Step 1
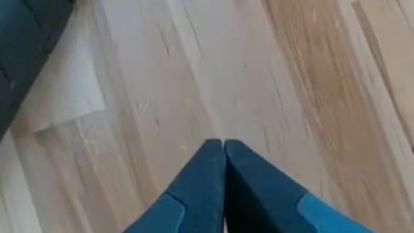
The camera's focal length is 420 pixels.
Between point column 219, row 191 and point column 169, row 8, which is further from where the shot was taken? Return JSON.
{"result": "point column 169, row 8"}

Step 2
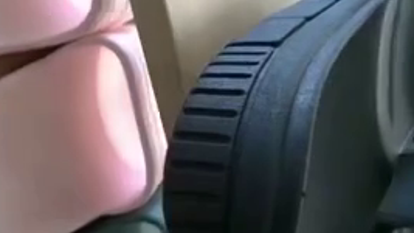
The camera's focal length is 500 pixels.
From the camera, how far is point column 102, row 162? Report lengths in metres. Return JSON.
{"result_m": 0.276}

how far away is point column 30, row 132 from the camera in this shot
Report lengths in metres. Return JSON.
{"result_m": 0.242}

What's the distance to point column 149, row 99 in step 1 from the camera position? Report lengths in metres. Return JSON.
{"result_m": 0.198}

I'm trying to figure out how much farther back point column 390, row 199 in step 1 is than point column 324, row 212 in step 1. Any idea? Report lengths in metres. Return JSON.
{"result_m": 0.143}

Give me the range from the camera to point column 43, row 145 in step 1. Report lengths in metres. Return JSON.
{"result_m": 0.191}

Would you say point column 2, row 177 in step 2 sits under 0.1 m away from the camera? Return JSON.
{"result": false}

